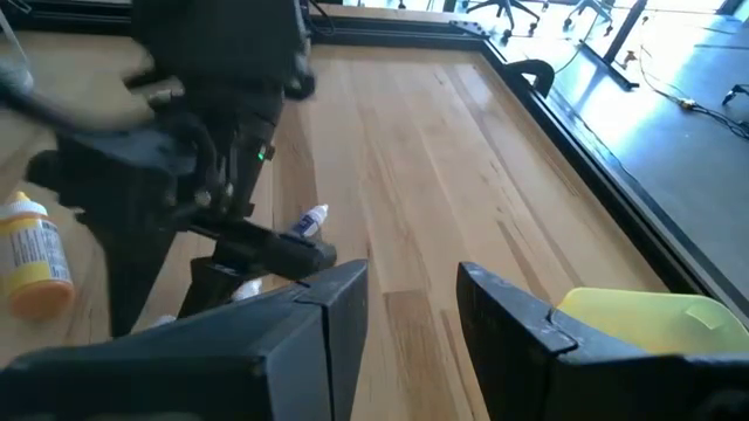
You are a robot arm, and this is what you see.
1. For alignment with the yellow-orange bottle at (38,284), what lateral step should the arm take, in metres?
left 0.24 metres
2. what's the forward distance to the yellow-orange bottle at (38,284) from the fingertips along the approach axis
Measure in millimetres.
roughly 121 millimetres
